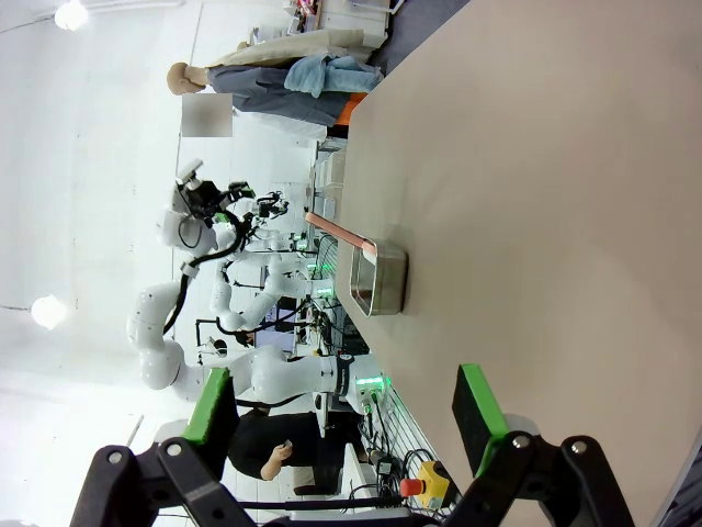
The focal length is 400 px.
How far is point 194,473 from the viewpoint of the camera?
0.263 feet

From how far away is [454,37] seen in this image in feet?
1.582

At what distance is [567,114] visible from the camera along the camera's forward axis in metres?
0.280

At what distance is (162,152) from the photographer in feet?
14.213

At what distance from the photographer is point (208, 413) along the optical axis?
110 millimetres

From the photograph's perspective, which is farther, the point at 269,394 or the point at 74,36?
the point at 74,36

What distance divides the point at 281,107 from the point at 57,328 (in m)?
4.588

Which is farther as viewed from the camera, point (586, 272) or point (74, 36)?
point (74, 36)

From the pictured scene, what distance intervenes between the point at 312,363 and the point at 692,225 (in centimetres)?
103.5

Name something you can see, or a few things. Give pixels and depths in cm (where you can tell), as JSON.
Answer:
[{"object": "red button", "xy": [415, 485], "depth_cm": 68.3}, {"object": "table", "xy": [569, 165], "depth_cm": 28.1}, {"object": "pan", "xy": [376, 280], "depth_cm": 61.5}, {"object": "handle", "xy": [333, 233]}]

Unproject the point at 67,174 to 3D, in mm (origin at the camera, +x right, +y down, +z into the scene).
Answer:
(-3581, -1205, 3977)

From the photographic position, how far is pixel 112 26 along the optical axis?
3802mm

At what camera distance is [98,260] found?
429.4 centimetres

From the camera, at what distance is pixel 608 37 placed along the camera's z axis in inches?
8.67

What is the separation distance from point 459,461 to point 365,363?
747 mm

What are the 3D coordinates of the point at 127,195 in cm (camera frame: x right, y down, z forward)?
(-276.5, -91.0, 428.9)

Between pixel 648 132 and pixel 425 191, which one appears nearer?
pixel 648 132

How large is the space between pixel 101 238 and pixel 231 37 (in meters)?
3.034
